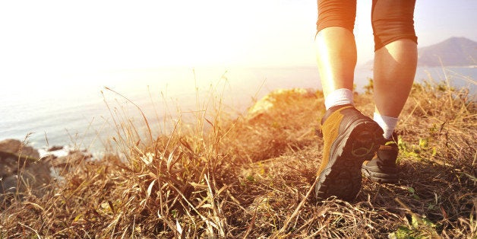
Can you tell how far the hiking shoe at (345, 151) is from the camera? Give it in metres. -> Somewhere near 0.817 metres.
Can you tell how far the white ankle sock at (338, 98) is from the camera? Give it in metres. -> Somewhere near 0.920 metres.
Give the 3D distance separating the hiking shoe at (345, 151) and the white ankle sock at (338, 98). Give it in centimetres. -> I'd say 17.5 centimetres.
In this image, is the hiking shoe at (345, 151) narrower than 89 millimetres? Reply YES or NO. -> NO.
